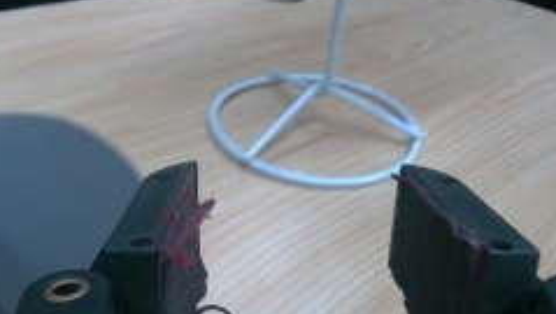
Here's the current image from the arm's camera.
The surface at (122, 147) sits 11.7 inches from the camera.
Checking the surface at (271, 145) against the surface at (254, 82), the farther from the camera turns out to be the surface at (254, 82).
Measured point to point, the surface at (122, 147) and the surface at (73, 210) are 3.5 inches apart.
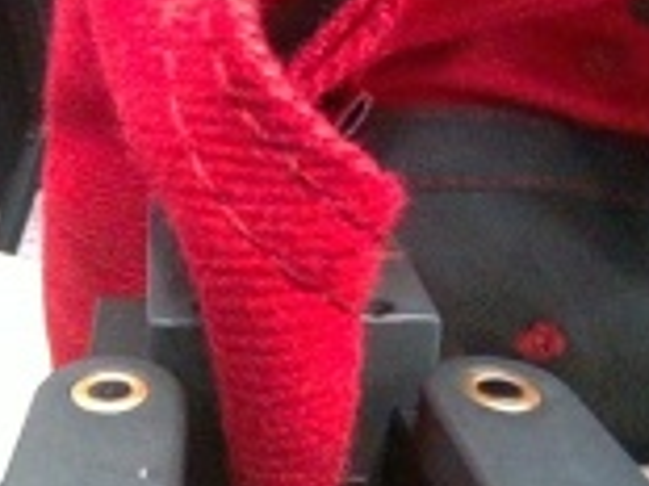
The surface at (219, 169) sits 2.9 inches from the camera.
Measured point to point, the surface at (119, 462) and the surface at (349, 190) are 1.1 inches apart.
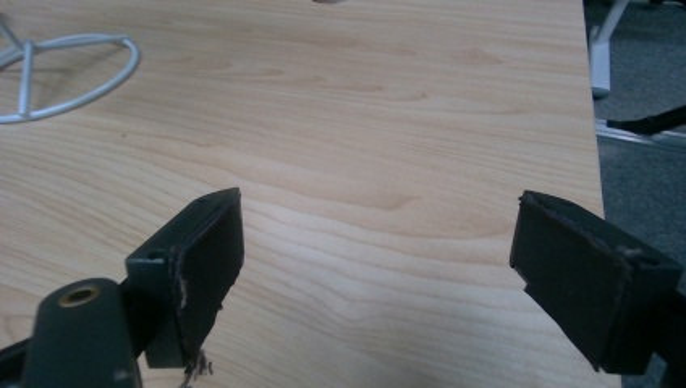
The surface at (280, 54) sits 12.0 inches from the camera.
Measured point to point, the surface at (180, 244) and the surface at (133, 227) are 5.8 inches apart.
